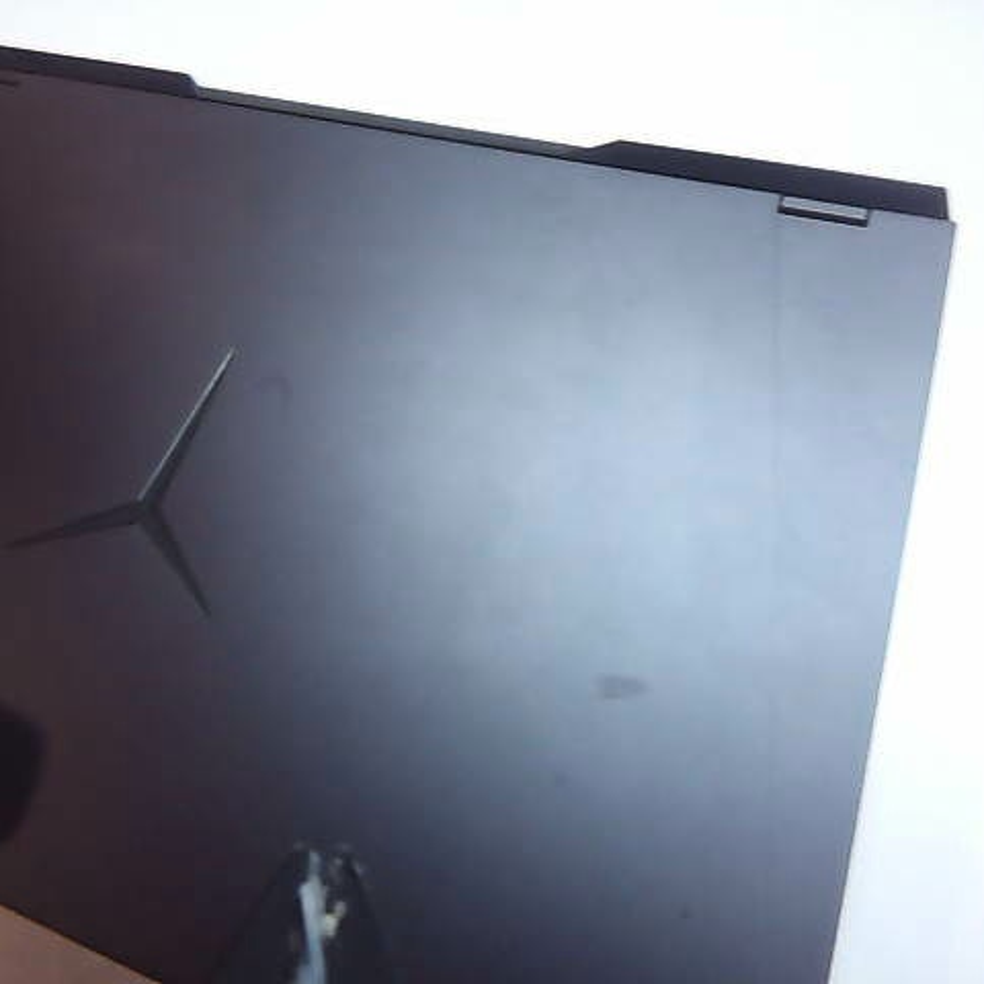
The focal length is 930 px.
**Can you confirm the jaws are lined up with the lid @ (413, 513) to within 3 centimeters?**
no

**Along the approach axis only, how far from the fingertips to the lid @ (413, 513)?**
about 0.135 meters

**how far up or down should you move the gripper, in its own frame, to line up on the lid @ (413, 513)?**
0.046 meters down

